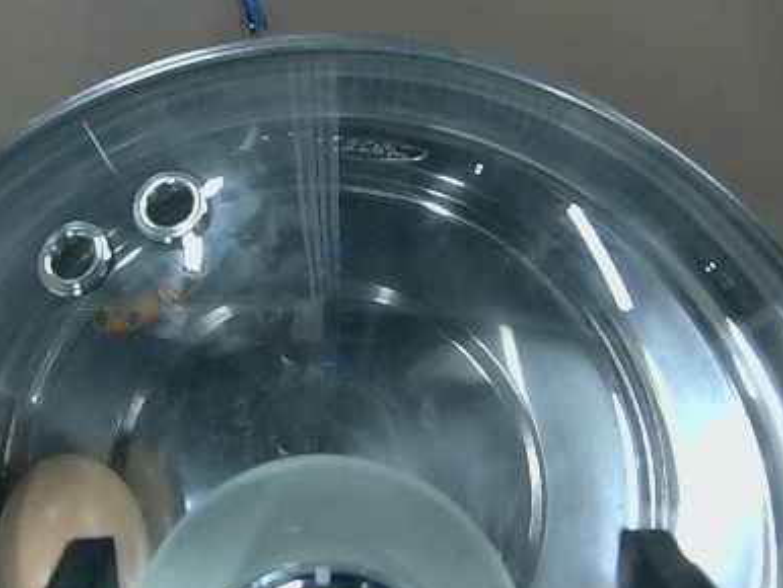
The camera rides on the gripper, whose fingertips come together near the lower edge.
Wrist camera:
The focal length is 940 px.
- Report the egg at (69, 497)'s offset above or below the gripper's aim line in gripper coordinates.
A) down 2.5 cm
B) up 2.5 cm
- A)
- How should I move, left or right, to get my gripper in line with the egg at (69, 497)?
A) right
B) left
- B)
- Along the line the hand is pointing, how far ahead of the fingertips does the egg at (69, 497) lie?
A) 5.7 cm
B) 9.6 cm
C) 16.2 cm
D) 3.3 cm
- B)
